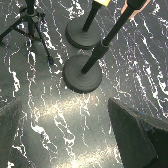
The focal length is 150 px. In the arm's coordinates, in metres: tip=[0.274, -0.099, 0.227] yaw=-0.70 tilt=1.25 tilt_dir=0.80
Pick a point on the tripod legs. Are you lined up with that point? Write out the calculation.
Tripod legs: at (30, 26)
Spot straight below the gripper: (47, 122)
Error right in the picture ≈ -0.057 m
Error up in the picture ≈ 0.216 m
Picture right, in the arm's axes = (cos(yaw), sin(yaw)) = (cos(-0.70), sin(-0.70)) = (0.765, -0.644)
Picture up, in the arm's axes = (-sin(yaw), cos(yaw)) = (0.644, 0.765)
Move = error right × picture right + error up × picture up = -0.057 × (0.765, -0.644) + 0.216 × (0.644, 0.765) = (0.095, 0.202) m
Goal = tip + move = (0.274, -0.099) + (0.095, 0.202) = (0.369, 0.103) m
Distance to move = √(0.095² + 0.202²) = 0.223 m
Lined up (within 0.02 m)? 0.223 ≥ 0.02, so no
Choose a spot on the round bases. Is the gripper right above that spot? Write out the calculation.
Round bases: at (82, 73)
Spot straight below the gripper: (47, 122)
Error right in the picture ≈ 0.085 m
Error up in the picture ≈ 0.125 m
Picture right, in the arm's axes = (cos(yaw), sin(yaw)) = (cos(-0.70), sin(-0.70)) = (0.765, -0.644)
Picture up, in the arm's axes = (-sin(yaw), cos(yaw)) = (0.644, 0.765)
Move = error right × picture right + error up × picture up = 0.085 × (0.765, -0.644) + 0.125 × (0.644, 0.765) = (0.146, 0.041) m
Goal = tip + move = (0.274, -0.099) + (0.146, 0.041) = (0.420, -0.058) m
Distance to move = √(0.146² + 0.041²) = 0.152 m
Lined up (within 0.02 m)? 0.152 ≥ 0.02, so no
